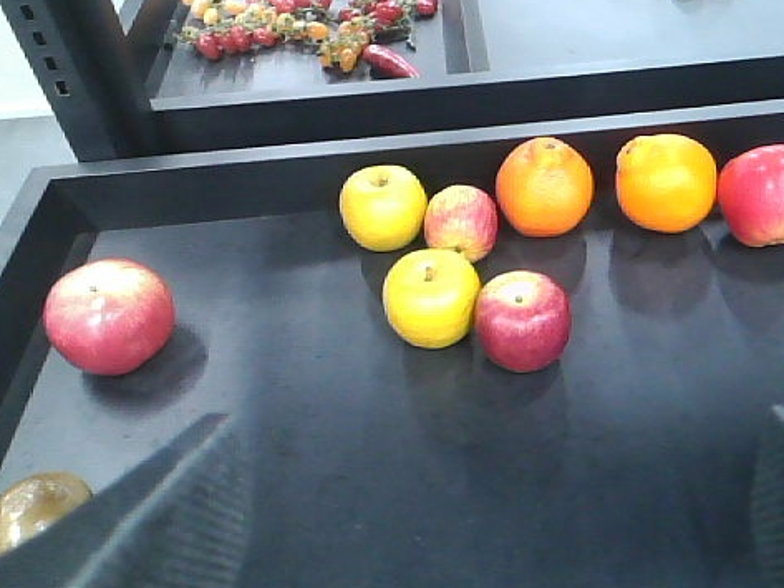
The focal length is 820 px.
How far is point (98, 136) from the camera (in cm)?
77.8
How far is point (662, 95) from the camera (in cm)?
89.3
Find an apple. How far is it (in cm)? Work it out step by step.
Position in the image: (110, 310)
Opposite edges: (68, 273), (151, 356)
Size in the image = √((151 - 68)² + (356 - 273)²) = 117 px
Physical size ≈ 9.0 cm
Depth = focal length · physical size / size in the image = 820 · 9.0 / 117 = 63.1 cm
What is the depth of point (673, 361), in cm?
66.4
